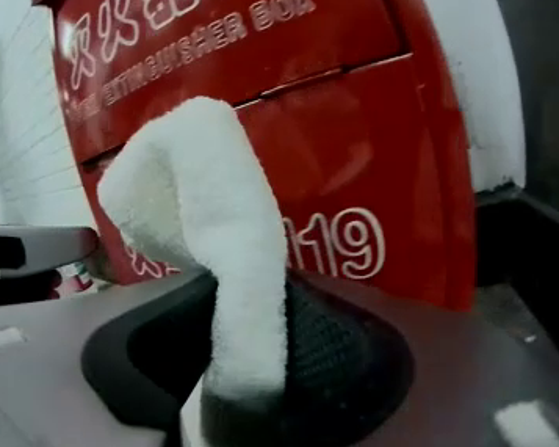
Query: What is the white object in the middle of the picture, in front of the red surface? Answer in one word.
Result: Cloth
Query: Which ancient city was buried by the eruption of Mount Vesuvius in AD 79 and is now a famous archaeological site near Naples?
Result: The city was Pompeii.
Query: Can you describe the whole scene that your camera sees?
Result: A white, fluffy piece of cloth is held up in front of me by dark gripper fingers. Behind it is a large red box with raised white lettering, standing near a pale tiled or brick wall. The right side of the view is dark, with a white surface near the top.
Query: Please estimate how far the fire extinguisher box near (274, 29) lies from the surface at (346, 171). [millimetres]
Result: 92 mm
